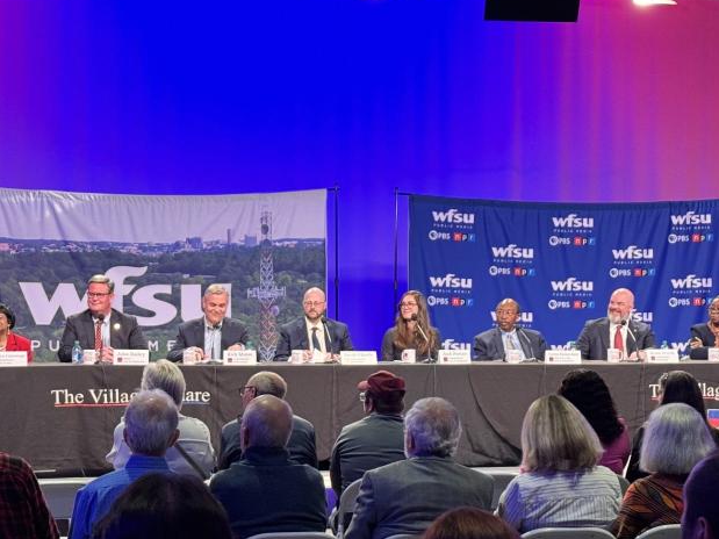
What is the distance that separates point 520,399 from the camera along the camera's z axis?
7054 millimetres

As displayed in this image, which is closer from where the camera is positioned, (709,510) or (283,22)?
(709,510)

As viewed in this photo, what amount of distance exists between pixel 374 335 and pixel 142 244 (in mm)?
2261

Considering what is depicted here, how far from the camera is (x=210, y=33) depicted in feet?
31.1

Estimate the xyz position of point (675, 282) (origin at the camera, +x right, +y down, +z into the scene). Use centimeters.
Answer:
(273, 12, 917)

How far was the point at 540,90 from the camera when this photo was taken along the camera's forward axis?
991cm

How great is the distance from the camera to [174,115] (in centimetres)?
936

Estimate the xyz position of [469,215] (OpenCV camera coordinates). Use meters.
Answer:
(0.94, -0.46, 9.04)

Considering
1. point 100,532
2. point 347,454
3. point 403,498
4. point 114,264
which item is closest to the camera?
point 100,532

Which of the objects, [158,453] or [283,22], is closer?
[158,453]

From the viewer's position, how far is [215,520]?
1.55 m

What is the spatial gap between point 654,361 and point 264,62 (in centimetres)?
445

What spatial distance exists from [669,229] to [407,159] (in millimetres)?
2390

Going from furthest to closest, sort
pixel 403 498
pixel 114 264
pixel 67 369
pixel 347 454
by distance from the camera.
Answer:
pixel 114 264 > pixel 67 369 > pixel 347 454 > pixel 403 498

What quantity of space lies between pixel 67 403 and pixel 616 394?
355cm

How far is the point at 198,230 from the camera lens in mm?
8692

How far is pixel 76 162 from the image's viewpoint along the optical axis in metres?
9.14

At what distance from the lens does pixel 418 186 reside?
9.68 metres

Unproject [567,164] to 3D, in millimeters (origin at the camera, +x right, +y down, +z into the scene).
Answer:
(1934, -975, 9940)

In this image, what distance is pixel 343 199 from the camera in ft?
31.4

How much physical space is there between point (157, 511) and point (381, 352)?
274 inches

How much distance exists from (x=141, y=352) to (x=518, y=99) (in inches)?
186

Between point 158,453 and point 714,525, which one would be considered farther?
point 158,453
